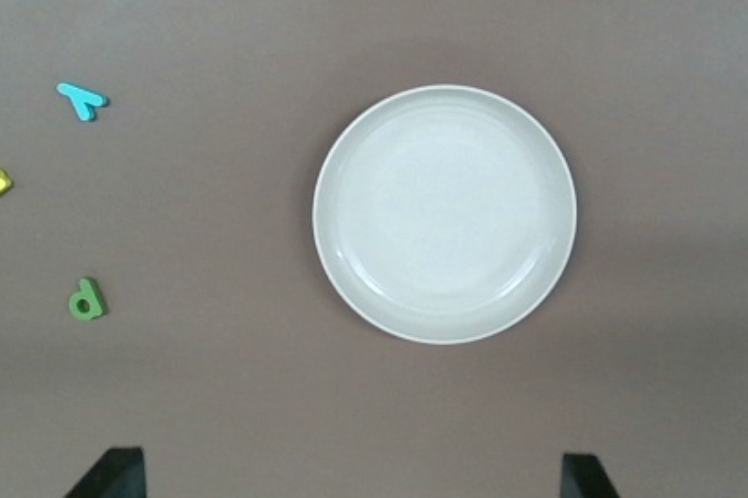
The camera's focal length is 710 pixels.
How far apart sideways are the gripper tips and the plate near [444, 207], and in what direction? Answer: 1.7 in right
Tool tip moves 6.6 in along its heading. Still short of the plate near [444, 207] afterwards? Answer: yes
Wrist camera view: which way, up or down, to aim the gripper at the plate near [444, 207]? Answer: up
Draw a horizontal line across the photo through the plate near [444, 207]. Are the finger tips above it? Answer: no
